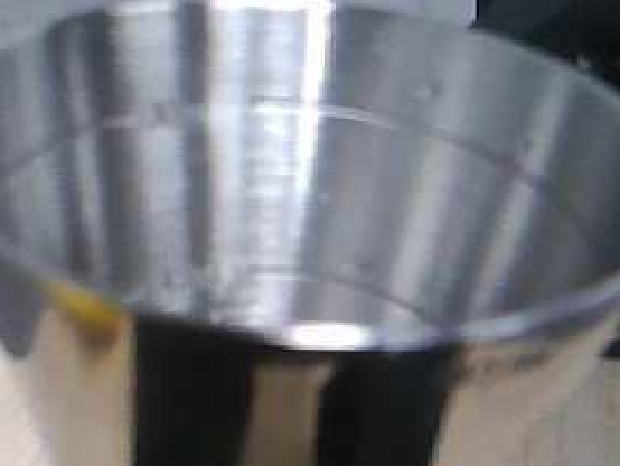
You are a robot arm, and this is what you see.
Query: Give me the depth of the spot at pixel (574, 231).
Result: ~3.8 in
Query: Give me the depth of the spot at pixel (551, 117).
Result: ~3.9 in
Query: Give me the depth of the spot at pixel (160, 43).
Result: ~4.1 in
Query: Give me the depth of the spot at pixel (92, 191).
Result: ~4.0 in
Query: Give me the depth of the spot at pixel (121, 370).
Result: ~2.4 in
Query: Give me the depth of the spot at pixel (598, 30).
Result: ~9.9 in
